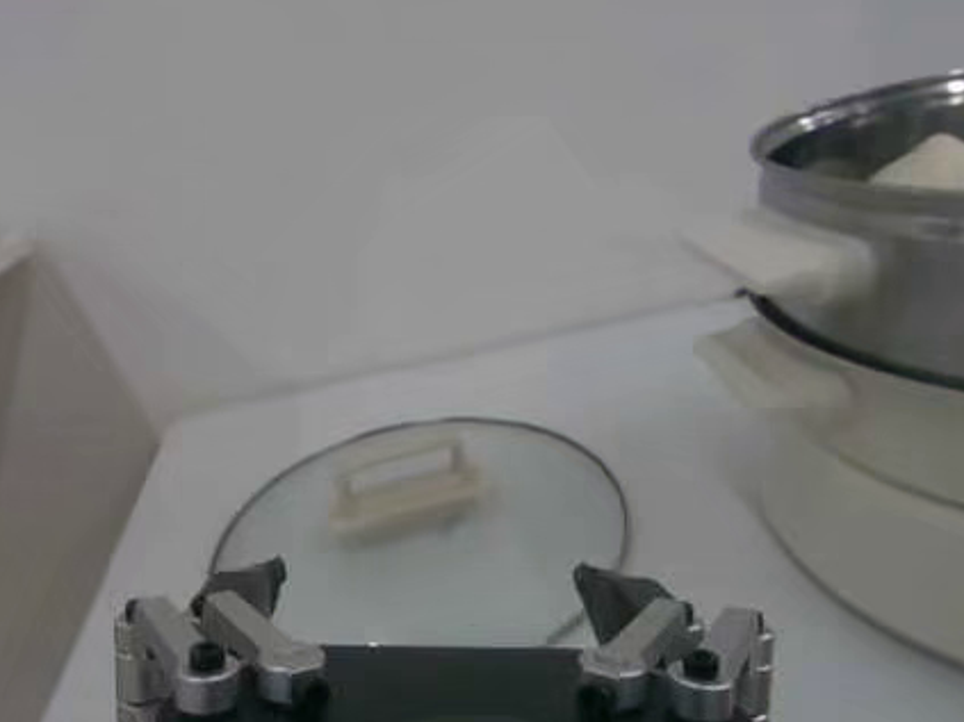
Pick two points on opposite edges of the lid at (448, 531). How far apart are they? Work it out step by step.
True size ≈ 28.1 cm
Edges: (227, 529), (628, 534)
Apparent size = √((628 − 227)² + (534 − 529)²) = 401 px
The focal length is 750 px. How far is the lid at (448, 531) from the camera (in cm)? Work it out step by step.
Depth = focal length × true size ÷ apparent size = 750 × 28.1 ÷ 401 = 52.6 cm
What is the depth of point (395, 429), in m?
0.634
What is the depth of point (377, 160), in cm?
65.9
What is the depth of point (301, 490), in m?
0.572
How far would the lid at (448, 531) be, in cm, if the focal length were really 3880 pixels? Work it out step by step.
Depth = focal length × true size ÷ apparent size = 3880 × 28.1 ÷ 401 = 271.9 cm
